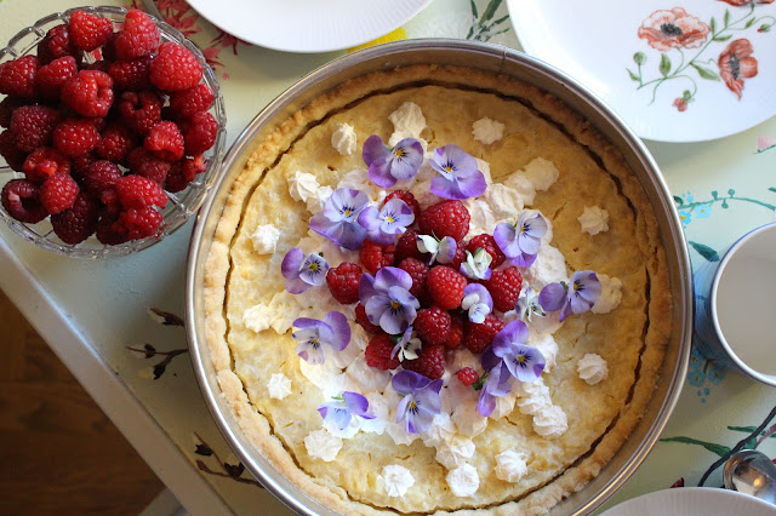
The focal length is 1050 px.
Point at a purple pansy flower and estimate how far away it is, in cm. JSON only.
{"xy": [388, 299], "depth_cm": 53.3}
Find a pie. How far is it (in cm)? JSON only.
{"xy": [460, 435], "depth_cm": 54.7}
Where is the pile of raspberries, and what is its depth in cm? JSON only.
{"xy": [431, 290], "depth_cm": 53.8}
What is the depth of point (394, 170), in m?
0.554
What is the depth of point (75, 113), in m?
0.509
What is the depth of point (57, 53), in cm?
51.8
